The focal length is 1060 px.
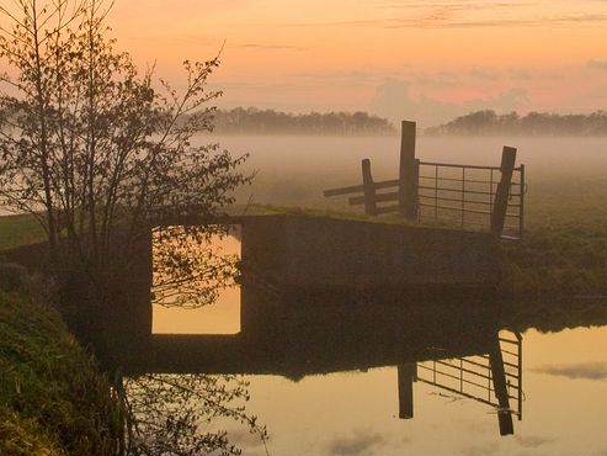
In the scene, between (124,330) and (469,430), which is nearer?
(469,430)

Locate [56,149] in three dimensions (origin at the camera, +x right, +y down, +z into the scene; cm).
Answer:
(-509, -162, 2208)

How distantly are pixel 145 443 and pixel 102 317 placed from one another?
27.9 feet

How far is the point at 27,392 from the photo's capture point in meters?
14.5

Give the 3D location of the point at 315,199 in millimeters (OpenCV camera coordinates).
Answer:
(597, -1390, 50730)

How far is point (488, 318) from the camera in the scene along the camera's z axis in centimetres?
2560

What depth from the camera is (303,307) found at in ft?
88.5

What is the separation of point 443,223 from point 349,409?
12594 mm

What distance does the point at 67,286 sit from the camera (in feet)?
76.6

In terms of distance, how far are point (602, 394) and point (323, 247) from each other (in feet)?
33.7

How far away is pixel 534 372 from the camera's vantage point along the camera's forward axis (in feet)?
66.7

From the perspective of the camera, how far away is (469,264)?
27491mm

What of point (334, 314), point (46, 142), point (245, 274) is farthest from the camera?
point (245, 274)

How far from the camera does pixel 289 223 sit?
27.3m

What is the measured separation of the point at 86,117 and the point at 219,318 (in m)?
7.41

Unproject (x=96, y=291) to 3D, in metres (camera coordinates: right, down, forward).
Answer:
(-4.39, 1.33, 23.09)

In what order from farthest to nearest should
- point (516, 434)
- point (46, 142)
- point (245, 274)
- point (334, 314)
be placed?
point (245, 274) > point (334, 314) > point (46, 142) > point (516, 434)

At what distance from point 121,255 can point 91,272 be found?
74 centimetres

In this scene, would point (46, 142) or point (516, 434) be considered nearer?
point (516, 434)

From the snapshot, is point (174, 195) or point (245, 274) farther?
point (245, 274)

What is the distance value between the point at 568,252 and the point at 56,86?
15144mm

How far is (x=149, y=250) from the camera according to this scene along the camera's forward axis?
82.9 ft

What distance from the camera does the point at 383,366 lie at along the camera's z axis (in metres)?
21.1
